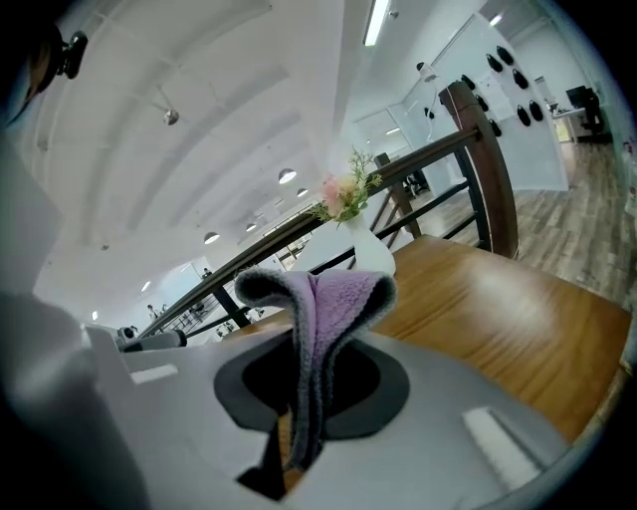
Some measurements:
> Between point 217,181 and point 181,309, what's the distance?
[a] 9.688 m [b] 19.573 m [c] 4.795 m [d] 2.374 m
[c] 4.795 m
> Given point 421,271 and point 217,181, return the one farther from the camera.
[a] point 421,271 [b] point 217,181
[b] point 217,181
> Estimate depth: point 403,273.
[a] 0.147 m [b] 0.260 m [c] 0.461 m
[c] 0.461 m
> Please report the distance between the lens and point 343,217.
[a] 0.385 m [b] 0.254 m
[a] 0.385 m
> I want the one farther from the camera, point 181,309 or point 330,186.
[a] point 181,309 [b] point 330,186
[a] point 181,309
